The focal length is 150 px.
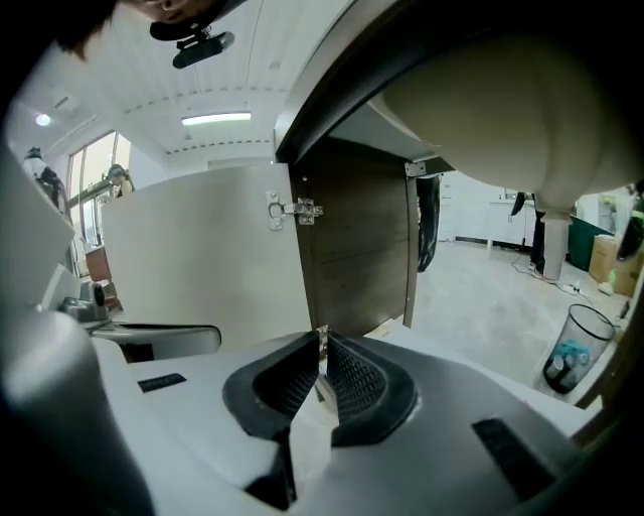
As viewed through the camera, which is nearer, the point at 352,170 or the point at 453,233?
the point at 352,170

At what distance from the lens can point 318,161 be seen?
0.274m

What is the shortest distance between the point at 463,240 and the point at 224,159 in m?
5.845

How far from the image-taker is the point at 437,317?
0.741 m

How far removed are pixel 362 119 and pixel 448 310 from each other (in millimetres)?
1075

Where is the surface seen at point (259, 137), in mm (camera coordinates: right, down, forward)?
(-1609, -3035, 3052)

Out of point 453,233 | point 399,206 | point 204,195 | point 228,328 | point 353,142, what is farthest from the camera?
point 453,233

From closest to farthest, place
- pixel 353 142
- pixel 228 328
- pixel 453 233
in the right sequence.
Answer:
1. pixel 228 328
2. pixel 353 142
3. pixel 453 233

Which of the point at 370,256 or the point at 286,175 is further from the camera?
the point at 370,256

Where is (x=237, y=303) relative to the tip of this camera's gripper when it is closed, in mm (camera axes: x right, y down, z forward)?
(-136, 23, 124)

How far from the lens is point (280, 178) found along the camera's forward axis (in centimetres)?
22.9

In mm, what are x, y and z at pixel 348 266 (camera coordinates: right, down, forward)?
(60, 19, 352)

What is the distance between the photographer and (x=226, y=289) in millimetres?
220

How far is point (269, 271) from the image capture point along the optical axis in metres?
0.246

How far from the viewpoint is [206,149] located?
2783 millimetres

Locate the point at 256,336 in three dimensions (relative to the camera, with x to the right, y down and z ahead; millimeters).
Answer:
(-124, 144, 250)

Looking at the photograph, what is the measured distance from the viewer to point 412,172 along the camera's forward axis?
417 mm

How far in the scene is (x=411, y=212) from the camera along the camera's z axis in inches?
17.57

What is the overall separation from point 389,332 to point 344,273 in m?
0.252

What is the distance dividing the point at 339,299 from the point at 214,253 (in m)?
0.277

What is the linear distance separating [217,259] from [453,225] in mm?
3623

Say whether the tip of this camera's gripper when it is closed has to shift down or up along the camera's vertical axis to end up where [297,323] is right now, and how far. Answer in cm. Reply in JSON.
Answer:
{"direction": "down", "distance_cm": 7.4}

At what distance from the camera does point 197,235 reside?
0.627ft

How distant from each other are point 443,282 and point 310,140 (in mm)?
1468

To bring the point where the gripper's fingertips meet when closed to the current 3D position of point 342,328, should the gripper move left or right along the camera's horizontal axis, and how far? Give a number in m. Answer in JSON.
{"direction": "right", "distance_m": 0.058}

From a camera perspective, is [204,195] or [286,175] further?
[286,175]

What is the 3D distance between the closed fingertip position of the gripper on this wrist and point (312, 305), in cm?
21.9
